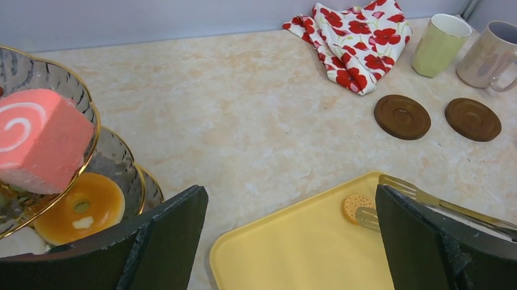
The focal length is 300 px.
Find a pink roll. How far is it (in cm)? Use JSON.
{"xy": [42, 130], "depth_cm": 17.1}
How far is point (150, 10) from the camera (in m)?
0.60
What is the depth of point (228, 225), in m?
0.42
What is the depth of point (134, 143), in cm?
47.6
